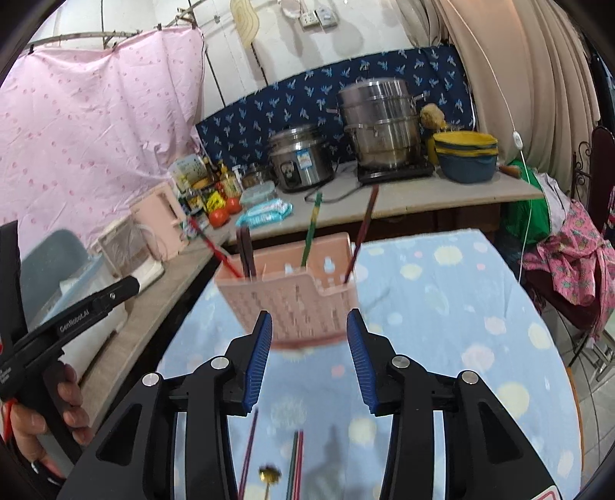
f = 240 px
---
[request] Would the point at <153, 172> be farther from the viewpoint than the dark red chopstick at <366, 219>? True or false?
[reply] True.
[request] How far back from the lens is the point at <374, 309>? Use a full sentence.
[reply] Relative to the camera, the point at <374, 309> sits at a depth of 14.7 in.
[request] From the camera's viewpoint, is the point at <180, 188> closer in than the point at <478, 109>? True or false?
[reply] False.
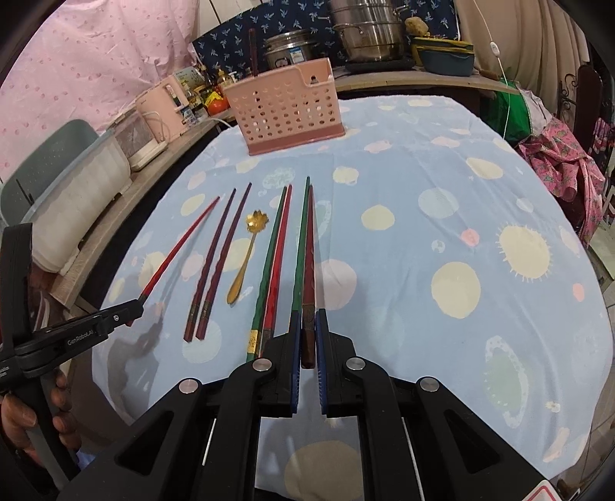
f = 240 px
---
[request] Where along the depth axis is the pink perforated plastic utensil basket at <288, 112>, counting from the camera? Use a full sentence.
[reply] From where the picture was taken, the pink perforated plastic utensil basket at <288, 112> is about 13.6 in away.
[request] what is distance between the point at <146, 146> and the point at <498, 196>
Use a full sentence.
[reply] The direct distance between the point at <146, 146> and the point at <498, 196> works out to 36.0 in.
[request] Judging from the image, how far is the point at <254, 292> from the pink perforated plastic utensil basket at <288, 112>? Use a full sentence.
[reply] The vector from the point at <254, 292> to the pink perforated plastic utensil basket at <288, 112> has a length of 12.0 in.
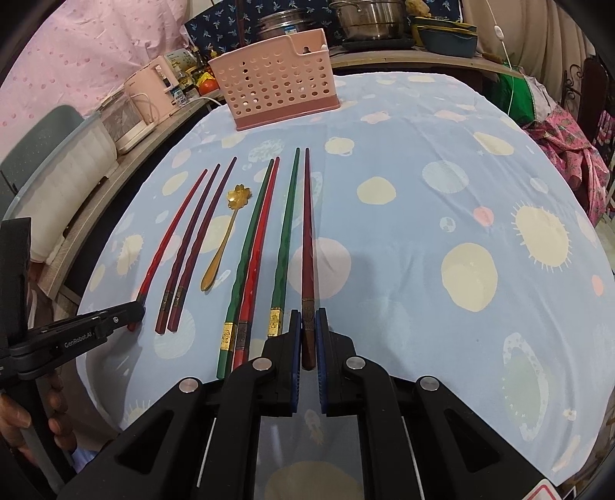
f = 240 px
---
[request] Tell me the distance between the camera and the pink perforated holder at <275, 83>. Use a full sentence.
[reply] The camera sees the pink perforated holder at <275, 83> at a depth of 11.5 in.
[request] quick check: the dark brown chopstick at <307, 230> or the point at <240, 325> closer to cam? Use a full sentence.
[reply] Looking at the dark brown chopstick at <307, 230> and the point at <240, 325>, the camera sits closer to the point at <240, 325>.
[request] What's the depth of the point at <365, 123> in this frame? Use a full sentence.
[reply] Measured from the camera, the point at <365, 123> is 10.4 in away.
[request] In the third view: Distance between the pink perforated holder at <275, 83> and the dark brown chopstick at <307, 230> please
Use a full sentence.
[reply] The distance from the pink perforated holder at <275, 83> to the dark brown chopstick at <307, 230> is 10.8 in.
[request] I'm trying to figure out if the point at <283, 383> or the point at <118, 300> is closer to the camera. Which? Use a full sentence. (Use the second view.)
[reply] Checking the point at <283, 383> against the point at <118, 300>, the one with less depth is the point at <283, 383>.
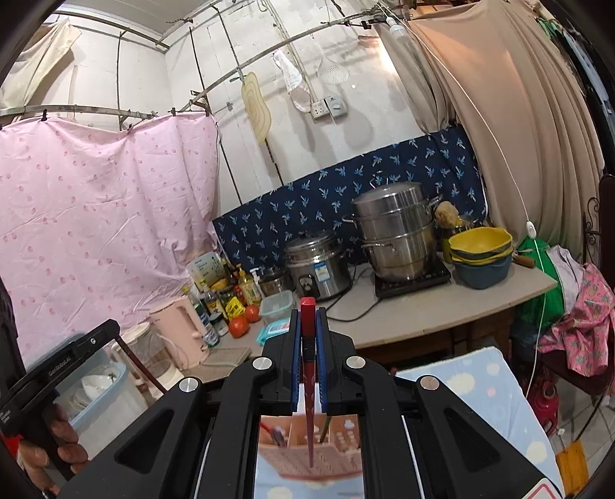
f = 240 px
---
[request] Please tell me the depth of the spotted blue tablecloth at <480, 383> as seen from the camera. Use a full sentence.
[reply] The scene depth at the spotted blue tablecloth at <480, 383> is 13.6 in.
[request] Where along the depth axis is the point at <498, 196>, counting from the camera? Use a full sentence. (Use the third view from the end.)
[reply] The point at <498, 196> is at a depth of 7.9 in.
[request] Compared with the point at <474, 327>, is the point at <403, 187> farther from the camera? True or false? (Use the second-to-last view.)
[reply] True.
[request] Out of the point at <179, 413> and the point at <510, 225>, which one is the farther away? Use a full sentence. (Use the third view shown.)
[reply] Seen from the camera, of the point at <179, 413> and the point at <510, 225> the further one is the point at <510, 225>.
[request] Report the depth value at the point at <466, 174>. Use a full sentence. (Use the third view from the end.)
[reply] The z-distance from the camera to the point at <466, 174> is 9.2 in.
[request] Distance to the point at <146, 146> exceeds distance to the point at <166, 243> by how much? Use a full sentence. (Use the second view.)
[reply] From the camera, the point at <146, 146> is more distant than the point at <166, 243> by 11.2 in.
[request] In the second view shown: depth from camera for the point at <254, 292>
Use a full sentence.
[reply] From the lens, the point at <254, 292> is about 8.4 in away.
